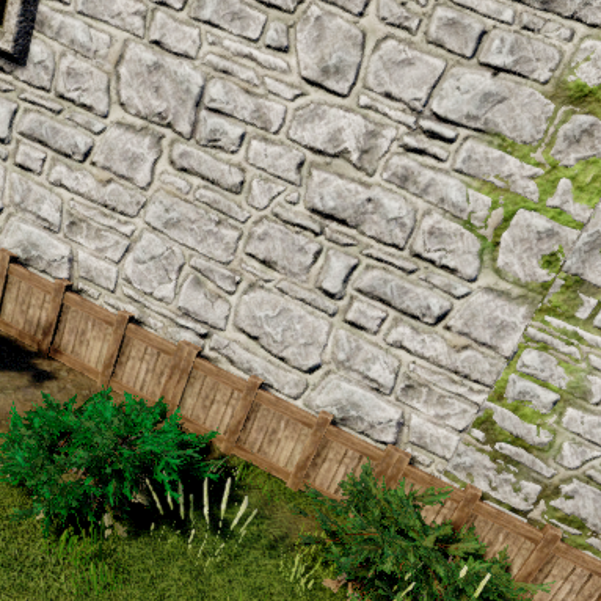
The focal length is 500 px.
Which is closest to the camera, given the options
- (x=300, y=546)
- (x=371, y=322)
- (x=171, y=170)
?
(x=300, y=546)

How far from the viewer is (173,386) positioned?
6687 mm

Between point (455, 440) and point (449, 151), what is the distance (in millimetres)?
3375

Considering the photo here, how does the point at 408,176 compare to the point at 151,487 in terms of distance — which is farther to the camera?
the point at 408,176

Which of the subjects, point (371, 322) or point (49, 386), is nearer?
point (371, 322)

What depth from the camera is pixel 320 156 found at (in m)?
6.02

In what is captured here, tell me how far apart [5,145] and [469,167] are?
20.0ft

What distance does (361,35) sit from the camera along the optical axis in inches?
226

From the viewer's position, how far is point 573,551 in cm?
560

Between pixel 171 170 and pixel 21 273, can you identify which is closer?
pixel 171 170

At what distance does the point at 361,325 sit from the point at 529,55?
3.32 m

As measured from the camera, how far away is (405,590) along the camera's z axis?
13.3 feet

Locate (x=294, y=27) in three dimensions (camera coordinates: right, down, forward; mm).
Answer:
(-62, -3016, 5926)

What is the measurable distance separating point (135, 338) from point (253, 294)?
1.74 m

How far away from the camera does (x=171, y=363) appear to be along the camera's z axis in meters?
6.64

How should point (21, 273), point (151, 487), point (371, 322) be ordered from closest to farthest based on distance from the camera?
1. point (151, 487)
2. point (371, 322)
3. point (21, 273)

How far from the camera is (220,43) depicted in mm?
6175

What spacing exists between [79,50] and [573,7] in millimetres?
5664

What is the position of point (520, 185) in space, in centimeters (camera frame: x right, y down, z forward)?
(237, -121, 549)

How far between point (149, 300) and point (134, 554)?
3367mm

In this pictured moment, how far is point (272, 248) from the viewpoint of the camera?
20.8 feet

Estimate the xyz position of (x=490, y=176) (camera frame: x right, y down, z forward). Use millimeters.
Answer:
(2070, -1319, 5561)

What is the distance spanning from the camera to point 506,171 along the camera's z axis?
5.51 m
